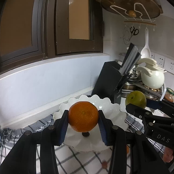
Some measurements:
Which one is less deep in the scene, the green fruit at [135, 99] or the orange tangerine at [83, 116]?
The orange tangerine.

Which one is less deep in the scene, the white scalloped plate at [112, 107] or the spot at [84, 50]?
The white scalloped plate at [112, 107].

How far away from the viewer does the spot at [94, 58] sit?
45.1 centimeters.

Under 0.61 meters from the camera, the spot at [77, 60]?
Yes.

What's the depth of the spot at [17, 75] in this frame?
22.3 centimeters.

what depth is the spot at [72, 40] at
39.0 centimeters.

